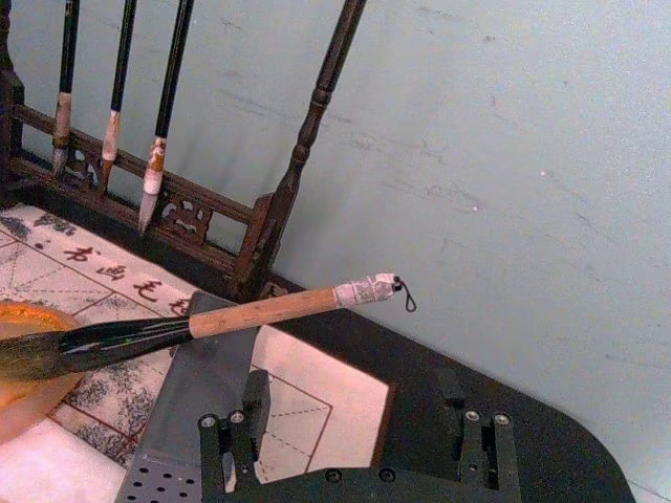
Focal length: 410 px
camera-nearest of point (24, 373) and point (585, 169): point (24, 373)
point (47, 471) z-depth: 21 centimeters
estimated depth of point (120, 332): 23 centimeters
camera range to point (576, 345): 41 centimeters
